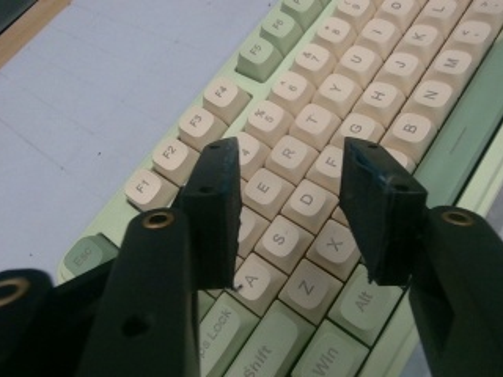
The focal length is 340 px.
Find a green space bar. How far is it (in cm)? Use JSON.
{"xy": [444, 172], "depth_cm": 12.8}
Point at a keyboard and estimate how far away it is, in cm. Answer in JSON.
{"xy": [422, 76], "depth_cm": 15.3}
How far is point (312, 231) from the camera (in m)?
0.132
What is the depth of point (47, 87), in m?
0.267
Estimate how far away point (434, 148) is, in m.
0.134
